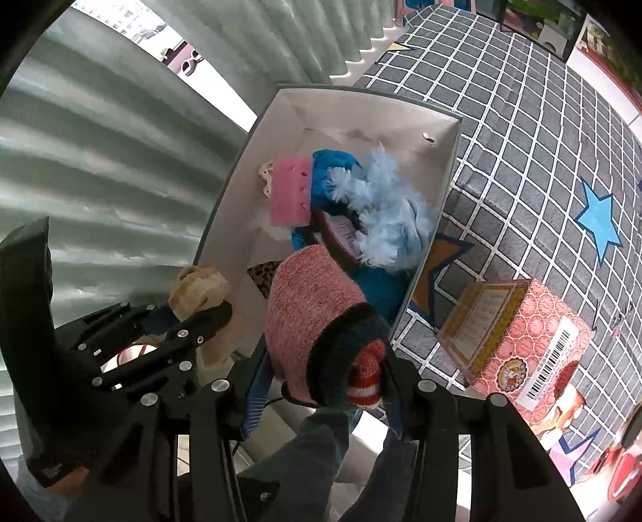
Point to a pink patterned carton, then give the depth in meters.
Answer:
[521, 333], 0.106 meters

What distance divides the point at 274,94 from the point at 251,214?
0.478ft

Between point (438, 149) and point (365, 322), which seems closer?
point (365, 322)

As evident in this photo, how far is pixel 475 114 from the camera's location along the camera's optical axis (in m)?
0.239

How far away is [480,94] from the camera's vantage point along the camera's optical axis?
0.234 meters

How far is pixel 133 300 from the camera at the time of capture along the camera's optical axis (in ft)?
2.292

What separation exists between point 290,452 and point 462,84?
65.3 cm

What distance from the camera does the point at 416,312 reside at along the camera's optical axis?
10.29 inches

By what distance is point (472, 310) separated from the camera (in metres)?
0.185

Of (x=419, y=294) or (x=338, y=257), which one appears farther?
(x=419, y=294)

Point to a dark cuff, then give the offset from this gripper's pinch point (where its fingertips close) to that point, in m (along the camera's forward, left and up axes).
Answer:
(329, 355), offset (-0.047, -0.001, 0.009)

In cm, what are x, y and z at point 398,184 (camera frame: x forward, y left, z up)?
(20.3, -6.6, 8.0)

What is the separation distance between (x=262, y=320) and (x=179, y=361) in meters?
0.185

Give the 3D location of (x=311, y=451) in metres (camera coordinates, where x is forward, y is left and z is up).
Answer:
(0.356, 0.023, -0.313)

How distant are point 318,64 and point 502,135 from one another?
820mm

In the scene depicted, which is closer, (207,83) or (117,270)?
(207,83)

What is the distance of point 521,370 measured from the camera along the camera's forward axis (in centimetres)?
10.3

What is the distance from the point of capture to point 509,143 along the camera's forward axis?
0.226 metres

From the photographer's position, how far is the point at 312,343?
0.085 meters
